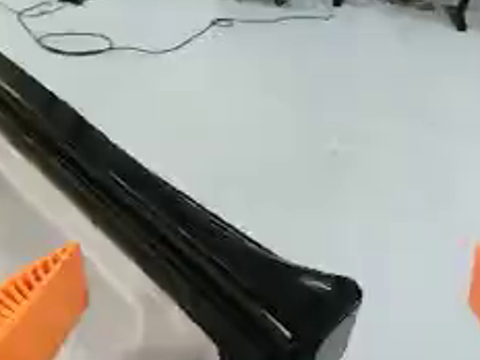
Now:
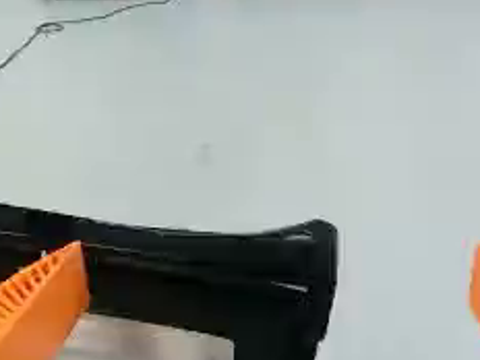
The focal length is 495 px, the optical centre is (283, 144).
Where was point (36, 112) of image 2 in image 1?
[197, 91]
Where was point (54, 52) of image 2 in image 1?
[222, 44]
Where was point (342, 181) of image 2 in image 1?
[460, 219]
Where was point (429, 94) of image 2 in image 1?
out of view
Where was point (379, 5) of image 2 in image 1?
out of view
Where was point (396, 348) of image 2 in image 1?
out of view
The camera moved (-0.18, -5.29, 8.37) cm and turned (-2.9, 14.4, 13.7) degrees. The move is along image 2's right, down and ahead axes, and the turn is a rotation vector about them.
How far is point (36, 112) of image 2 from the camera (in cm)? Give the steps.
In image 1: (197, 91)
Lens distortion: small
Corrected for the turn = (197, 91) rotated by (2.9, -14.4, -13.7) degrees = (46, 100)
Disparity in y = 100 - 112 = -12 px
Pixels from centre = 100 - 144 = -44 px
Depth = (focal length * move down - pixels from centre * move ahead) / disparity = (495 * (-5.29) - (-44) * 8.37) / (-12) = (-2618.55 - (-368.28)) / (-12) = -2250.27 / (-12) = 187.5 cm
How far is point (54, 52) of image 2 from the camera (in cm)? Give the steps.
In image 1: (222, 44)
Lens distortion: small
Corrected for the turn = (222, 44) rotated by (2.9, -14.4, -13.7) degrees = (61, 44)
Disparity in y = 44 - 52 = -8 px, too small to triangulate
Depth by eye: about 232.4 cm
